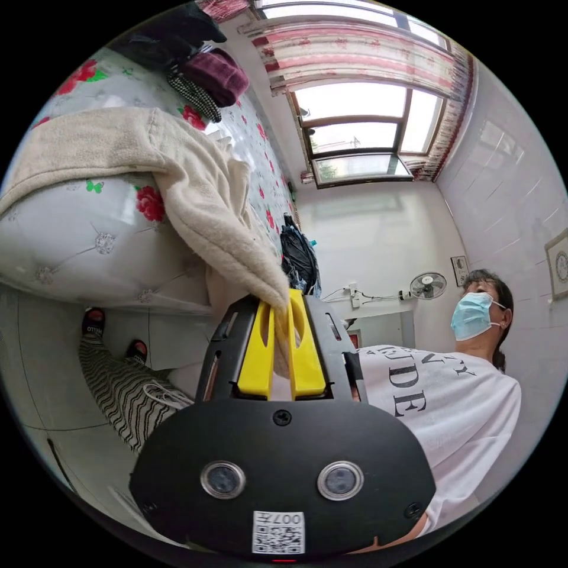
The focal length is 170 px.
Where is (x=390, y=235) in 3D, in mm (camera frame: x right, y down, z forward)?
(1402, -728, 1913)

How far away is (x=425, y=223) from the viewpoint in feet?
5.874

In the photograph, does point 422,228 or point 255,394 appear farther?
point 422,228

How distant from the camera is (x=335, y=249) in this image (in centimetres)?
208.5

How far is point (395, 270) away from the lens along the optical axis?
1.837 metres

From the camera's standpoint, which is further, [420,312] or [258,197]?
[420,312]

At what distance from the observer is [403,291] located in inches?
69.04

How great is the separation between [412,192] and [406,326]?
6.659 ft

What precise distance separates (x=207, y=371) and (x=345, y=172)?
9.271 ft

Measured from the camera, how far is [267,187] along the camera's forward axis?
1045 mm

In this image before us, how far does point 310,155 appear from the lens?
188.6 centimetres

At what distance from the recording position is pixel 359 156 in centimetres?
182.4

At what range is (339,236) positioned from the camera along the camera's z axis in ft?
6.878

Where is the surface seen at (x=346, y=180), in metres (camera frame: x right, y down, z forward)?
(0.782, -1.418, 1.822)

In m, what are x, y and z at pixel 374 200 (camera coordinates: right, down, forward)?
(1.289, -1.300, 2.026)

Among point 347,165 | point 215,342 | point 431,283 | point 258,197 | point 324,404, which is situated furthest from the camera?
point 347,165

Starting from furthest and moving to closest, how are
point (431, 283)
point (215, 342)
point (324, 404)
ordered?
point (431, 283) → point (215, 342) → point (324, 404)

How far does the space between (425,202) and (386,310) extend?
1.861 metres

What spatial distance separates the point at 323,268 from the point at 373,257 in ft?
2.162

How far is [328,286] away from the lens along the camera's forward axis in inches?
79.92

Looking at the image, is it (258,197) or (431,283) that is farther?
(431,283)

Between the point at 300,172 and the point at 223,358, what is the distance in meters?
2.589

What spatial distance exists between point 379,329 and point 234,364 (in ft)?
7.081
